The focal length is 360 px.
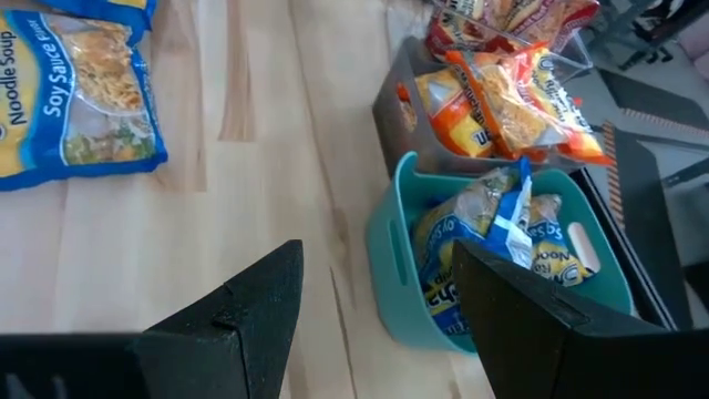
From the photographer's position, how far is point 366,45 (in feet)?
1.43

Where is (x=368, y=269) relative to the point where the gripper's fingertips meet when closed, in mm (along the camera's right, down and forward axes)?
(1, 39, 189)

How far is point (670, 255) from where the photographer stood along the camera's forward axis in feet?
6.62

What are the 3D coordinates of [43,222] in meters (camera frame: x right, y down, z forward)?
(-0.192, 0.014, 0.222)

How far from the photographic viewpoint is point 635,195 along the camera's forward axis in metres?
2.18

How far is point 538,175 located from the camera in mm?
338

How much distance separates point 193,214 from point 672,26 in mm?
3937

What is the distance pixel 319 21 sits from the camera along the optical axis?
0.42 m

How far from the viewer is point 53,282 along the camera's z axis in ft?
0.69

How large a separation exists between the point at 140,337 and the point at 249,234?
0.24 metres

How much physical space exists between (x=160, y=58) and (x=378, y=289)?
0.881 feet

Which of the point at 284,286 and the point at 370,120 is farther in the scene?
the point at 370,120

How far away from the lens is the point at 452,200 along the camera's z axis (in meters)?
0.25

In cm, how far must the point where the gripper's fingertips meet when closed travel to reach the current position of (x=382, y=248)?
16.1

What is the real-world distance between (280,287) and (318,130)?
0.28 m

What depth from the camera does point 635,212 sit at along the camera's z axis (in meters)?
2.09

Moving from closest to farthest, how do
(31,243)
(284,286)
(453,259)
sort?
(284,286)
(453,259)
(31,243)

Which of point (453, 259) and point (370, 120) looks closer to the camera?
point (453, 259)

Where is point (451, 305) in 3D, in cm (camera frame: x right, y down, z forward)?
(6.8, 7.4, 25.4)

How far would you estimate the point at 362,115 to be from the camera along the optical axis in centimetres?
37.8

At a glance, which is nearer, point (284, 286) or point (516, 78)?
point (284, 286)

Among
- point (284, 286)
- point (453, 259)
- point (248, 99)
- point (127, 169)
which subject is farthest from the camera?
point (248, 99)

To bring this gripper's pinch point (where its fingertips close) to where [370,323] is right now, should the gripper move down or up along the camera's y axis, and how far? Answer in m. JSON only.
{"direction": "down", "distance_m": 0.076}

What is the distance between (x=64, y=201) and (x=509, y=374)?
27.1 cm

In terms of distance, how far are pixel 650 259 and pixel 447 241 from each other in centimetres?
228.8

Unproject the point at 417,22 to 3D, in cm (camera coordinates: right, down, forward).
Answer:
(8.8, -24.9, 51.0)

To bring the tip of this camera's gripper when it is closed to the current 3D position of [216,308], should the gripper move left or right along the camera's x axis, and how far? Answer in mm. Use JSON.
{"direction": "left", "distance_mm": 35}
